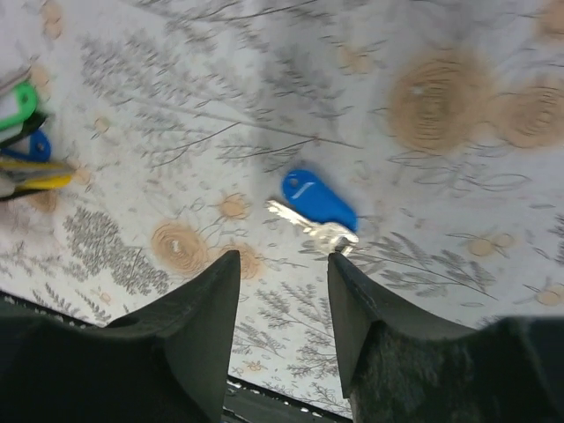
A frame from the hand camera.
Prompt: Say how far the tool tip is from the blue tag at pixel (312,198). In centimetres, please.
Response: It measures 4.8 centimetres.

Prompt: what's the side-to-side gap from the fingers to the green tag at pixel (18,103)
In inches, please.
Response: Roughly 6.0 inches to the left.

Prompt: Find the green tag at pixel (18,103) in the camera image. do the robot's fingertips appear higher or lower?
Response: The robot's fingertips are lower in the camera image.

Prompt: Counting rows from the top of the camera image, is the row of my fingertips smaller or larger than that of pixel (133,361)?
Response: The row number is smaller for the fingertips.

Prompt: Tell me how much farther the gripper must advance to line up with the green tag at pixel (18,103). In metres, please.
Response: Around 0.094 metres forward.

